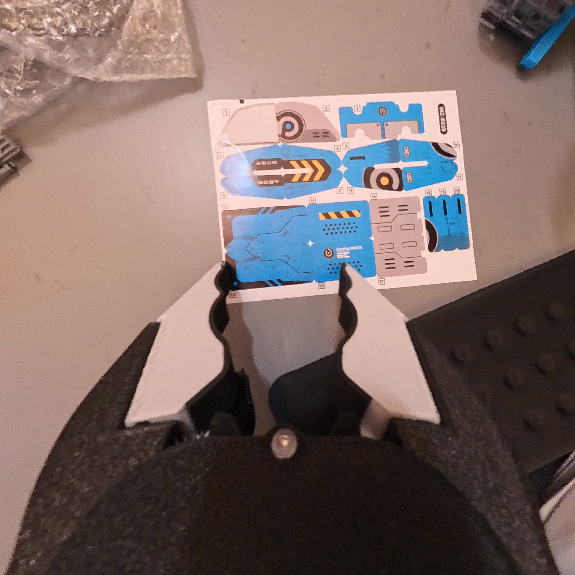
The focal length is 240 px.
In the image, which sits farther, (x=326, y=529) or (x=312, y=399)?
(x=312, y=399)

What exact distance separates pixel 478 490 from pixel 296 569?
3.9cm

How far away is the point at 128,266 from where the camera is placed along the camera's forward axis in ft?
0.488

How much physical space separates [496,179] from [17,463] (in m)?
0.353

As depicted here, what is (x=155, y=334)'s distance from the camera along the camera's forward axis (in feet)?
0.275

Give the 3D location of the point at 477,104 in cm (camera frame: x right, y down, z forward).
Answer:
(13.1, -12.7, 16.7)

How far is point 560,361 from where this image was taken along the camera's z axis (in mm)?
140

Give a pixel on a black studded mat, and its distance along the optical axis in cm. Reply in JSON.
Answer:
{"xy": [513, 358], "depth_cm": 14.0}

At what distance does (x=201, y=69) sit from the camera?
0.154 metres

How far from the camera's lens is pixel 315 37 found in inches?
6.29

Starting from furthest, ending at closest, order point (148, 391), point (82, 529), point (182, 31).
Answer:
point (182, 31) → point (148, 391) → point (82, 529)

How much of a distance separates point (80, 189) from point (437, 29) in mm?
259

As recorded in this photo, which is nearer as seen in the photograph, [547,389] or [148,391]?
[148,391]

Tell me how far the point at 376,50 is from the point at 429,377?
20.9cm

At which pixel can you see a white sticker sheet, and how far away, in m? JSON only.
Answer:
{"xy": [342, 193], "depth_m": 0.159}

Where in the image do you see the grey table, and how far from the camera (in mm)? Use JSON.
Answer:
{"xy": [109, 217], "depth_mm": 148}

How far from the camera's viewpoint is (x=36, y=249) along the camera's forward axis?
145 mm

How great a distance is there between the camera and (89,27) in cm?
12.5

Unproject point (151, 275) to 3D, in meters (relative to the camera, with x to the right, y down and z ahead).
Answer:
(-0.085, -0.007, 0.150)

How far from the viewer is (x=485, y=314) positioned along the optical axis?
0.144m
